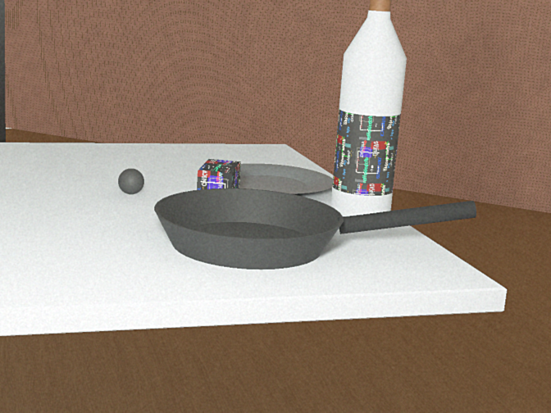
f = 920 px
| distant one of the bottle @ (369, 116), the plate @ (283, 179) | the plate |
| sensor-to-pixel (354, 254) distance | 117 centimeters |
| est. distance the bottle @ (369, 116) to the ball @ (131, 181) | 36 centimeters |
| spatial distance the pan @ (274, 223) to the plate @ (283, 179) | 28 centimeters |
